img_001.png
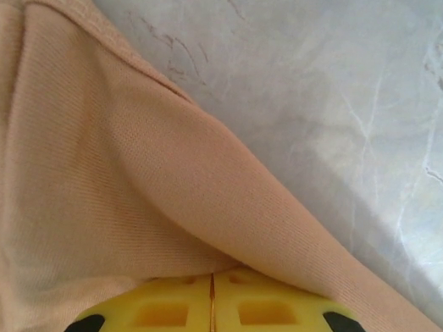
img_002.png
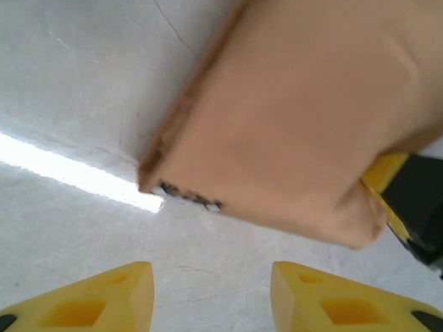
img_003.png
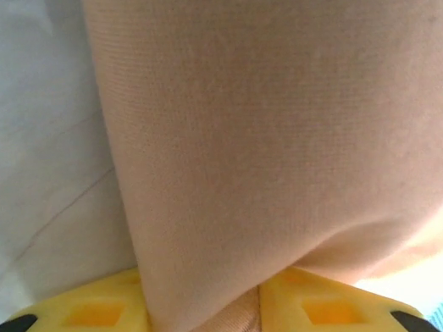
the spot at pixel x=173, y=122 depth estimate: 5.3 cm
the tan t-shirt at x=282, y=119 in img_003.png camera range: 5.5 cm
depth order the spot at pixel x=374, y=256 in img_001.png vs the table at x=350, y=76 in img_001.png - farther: the spot at pixel x=374, y=256 in img_001.png
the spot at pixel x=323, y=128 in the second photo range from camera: 21.8 cm
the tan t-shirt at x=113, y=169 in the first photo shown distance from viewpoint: 7.6 cm
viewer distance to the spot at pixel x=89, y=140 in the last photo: 6.1 cm
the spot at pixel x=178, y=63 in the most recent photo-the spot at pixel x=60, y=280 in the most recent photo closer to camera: the spot at pixel x=178, y=63 in the most recent photo
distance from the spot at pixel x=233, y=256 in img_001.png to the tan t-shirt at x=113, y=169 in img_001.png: 3.5 cm
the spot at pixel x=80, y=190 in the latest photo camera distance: 6.6 cm
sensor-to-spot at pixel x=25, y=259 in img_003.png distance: 6.6 cm
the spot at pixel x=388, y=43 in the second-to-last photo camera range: 21.0 cm
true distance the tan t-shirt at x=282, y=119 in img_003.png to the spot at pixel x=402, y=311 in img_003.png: 4.5 cm
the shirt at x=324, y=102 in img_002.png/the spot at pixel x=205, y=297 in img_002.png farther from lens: the spot at pixel x=205, y=297 in img_002.png
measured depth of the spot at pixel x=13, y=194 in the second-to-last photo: 16.3 cm
